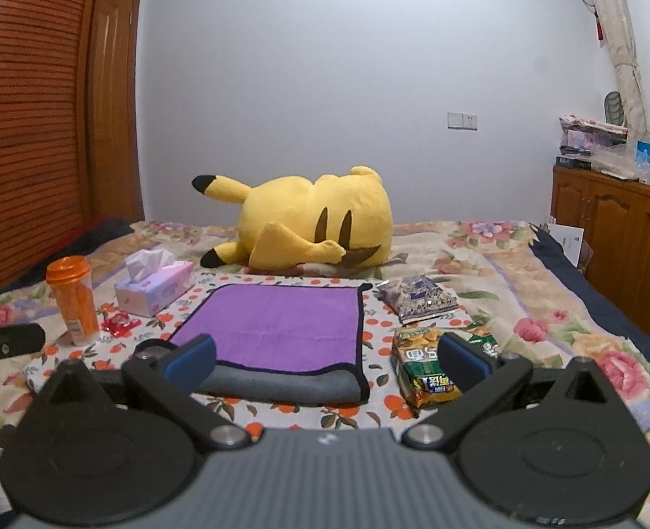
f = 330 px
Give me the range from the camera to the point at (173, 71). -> 1.68 m
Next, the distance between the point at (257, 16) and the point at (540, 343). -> 2.03 m
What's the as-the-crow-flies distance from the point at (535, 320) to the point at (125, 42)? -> 2.42 m
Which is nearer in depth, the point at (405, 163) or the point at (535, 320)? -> The point at (535, 320)
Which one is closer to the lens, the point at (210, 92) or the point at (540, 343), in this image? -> The point at (540, 343)
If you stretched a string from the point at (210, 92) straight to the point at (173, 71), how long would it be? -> 0.33 m
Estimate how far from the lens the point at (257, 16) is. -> 1.52 m
